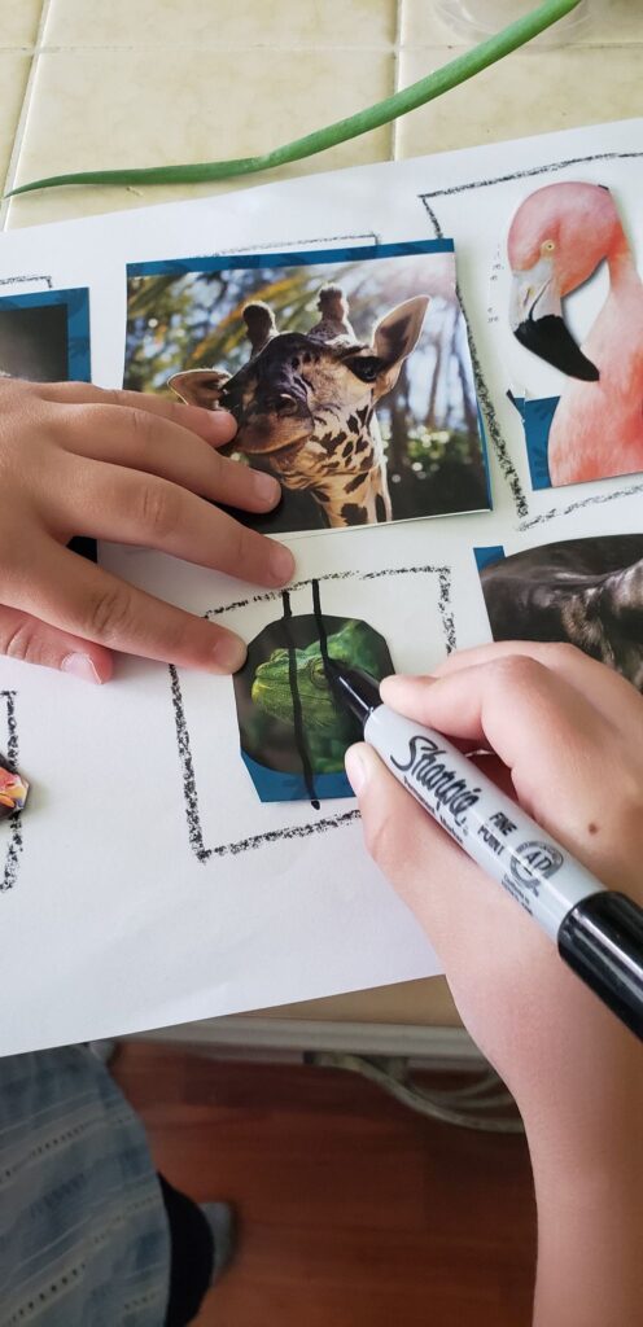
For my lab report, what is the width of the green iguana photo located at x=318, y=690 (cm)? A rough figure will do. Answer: about 3 cm
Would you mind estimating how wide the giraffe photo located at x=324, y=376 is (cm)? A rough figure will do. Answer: about 7 cm
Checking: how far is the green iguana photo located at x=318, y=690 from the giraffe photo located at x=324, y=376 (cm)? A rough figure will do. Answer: about 7 cm
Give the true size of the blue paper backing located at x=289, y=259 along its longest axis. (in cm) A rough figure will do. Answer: about 8 cm
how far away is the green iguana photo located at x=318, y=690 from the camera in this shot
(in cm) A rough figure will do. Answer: about 29 cm
